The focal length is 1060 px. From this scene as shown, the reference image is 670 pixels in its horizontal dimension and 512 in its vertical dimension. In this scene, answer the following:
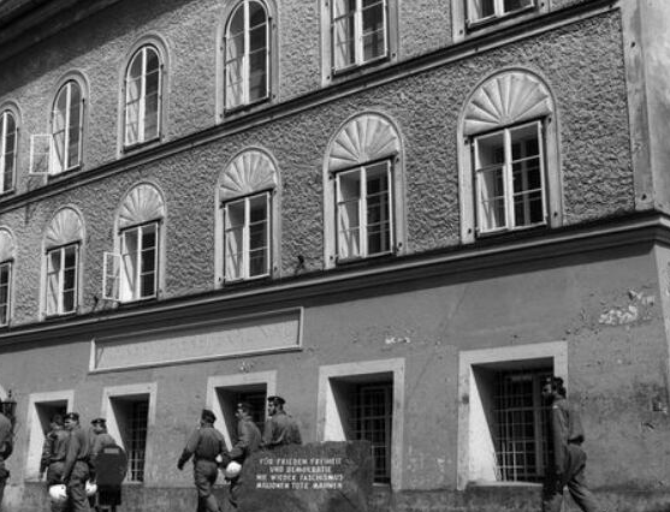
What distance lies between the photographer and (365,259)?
683 inches

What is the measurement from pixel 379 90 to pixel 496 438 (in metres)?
6.06

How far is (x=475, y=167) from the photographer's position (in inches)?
638

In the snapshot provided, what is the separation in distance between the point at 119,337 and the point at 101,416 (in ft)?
5.57

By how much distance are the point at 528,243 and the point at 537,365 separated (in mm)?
1784

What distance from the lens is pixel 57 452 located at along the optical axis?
17.3 meters

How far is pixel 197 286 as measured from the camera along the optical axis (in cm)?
2043

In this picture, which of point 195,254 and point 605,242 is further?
point 195,254

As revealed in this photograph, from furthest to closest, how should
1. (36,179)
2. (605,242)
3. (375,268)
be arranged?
(36,179), (375,268), (605,242)

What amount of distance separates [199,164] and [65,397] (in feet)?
20.3

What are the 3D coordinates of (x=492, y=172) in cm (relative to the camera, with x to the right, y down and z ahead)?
(241, -128, 1624)

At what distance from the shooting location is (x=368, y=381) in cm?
1745

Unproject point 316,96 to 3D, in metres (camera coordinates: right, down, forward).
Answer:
(-0.32, -2.83, 18.78)

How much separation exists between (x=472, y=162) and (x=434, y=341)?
2800mm

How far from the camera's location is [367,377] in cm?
1720

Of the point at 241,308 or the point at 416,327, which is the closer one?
the point at 416,327

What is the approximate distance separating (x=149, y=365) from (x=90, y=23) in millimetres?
8591

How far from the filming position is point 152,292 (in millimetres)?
21710

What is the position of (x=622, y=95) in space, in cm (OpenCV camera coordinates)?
(395, -221, 1463)

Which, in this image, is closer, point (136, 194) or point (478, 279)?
point (478, 279)

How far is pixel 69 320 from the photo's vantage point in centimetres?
2320

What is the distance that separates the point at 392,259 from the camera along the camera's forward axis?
16.9 meters

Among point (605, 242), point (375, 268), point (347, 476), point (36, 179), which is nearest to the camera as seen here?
point (347, 476)
